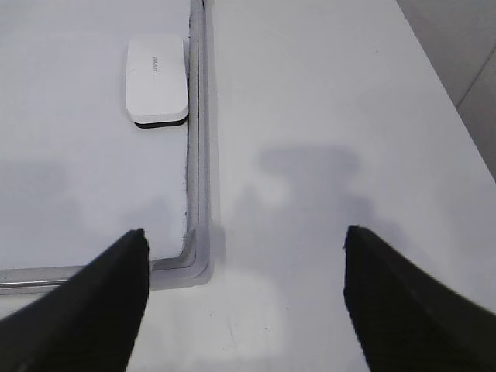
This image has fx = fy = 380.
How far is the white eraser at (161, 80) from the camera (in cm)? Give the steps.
True size ≈ 6.4 cm
Edges: (125, 80), (186, 80)
Apparent size = 186 - 125 = 61 px
Distance = focal length · true size / apparent size = 380 · 6.4 / 61 = 39.9 cm
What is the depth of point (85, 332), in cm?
7.6
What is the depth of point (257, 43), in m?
0.515
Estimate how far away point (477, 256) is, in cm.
33.3
